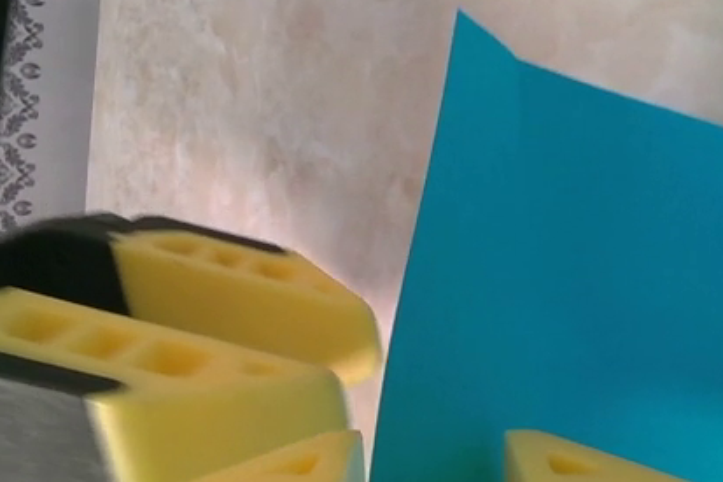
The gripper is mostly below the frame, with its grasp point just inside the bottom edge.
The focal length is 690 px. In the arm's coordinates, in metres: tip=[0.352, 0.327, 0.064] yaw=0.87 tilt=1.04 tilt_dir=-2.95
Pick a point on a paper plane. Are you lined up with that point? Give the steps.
Paper plane: pixel (694, 302)
Spot straight below the gripper: (661, 417)
Gap right in the picture ≈ 0.007 m
Gap up in the picture ≈ 0.021 m
Picture right, in the arm's axes = (cos(yaw), sin(yaw)) = (cos(0.87), sin(0.87)) = (0.645, 0.764)
Picture up, in the arm's axes = (-sin(yaw), cos(yaw)) = (-0.764, 0.645)
Move = gap right · picture right + gap up · picture up = 0.007 · (0.645, 0.764) + 0.021 · (-0.764, 0.645) = (-0.012, 0.019) m
Goal = tip + move = (0.352, 0.327) + (-0.012, 0.019) = (0.340, 0.346) m
Distance to move = √((-0.012)² + 0.019²) = 0.022 m
Lined up (within 0.02 m)? 0.022 ≥ 0.02, so no
